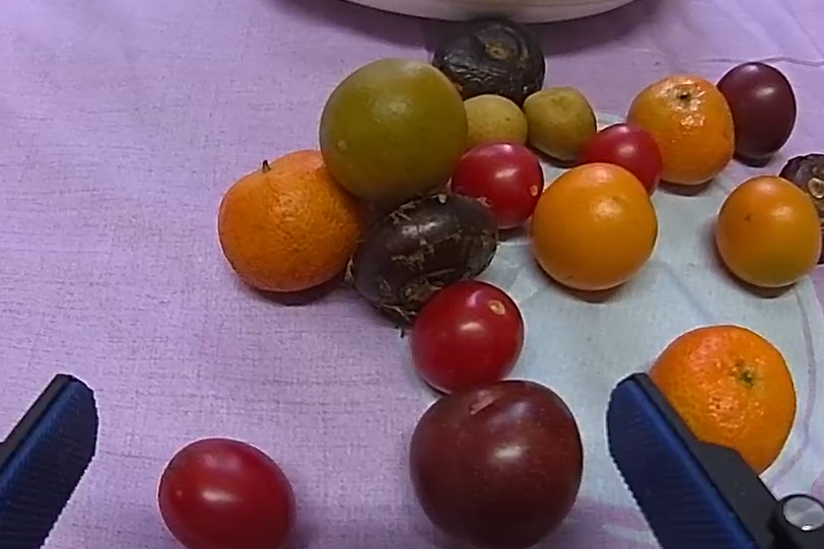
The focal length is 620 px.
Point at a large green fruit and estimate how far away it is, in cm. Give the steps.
Position in the image: (396, 124)
Endpoints: (322, 154), (462, 107)
Apparent span = sqrt((462 - 322)^2 + (154 - 107)^2) = 148 px
Physical span ≈ 3.8 cm
Distance from the camera = focal length * physical span / apparent span = 620 * 3.8 / 148 = 15.9 cm
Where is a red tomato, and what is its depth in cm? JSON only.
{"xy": [226, 499], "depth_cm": 12.4}
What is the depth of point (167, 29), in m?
0.270
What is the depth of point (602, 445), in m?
0.154
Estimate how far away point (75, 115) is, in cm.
23.7
